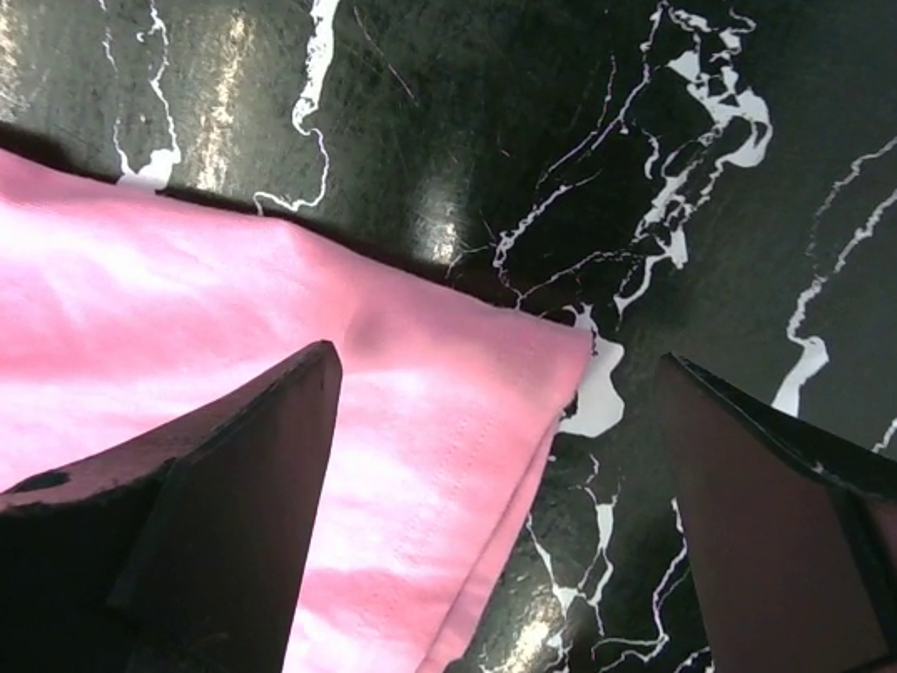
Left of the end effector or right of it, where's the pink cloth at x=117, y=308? left
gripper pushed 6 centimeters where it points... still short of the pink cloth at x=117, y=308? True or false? false
